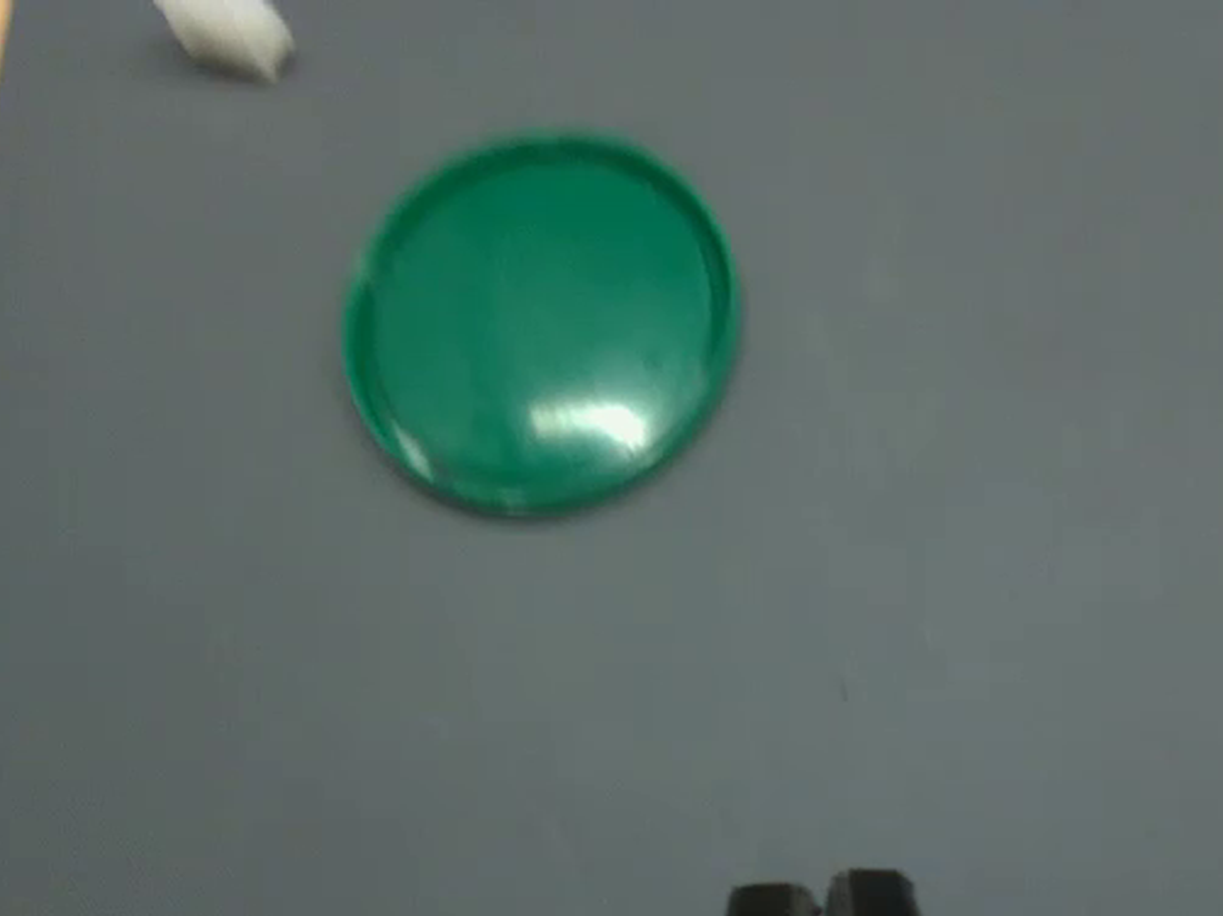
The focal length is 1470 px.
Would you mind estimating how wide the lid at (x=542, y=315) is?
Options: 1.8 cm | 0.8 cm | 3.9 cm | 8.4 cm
8.4 cm
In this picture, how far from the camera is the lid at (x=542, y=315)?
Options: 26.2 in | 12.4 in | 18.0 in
12.4 in
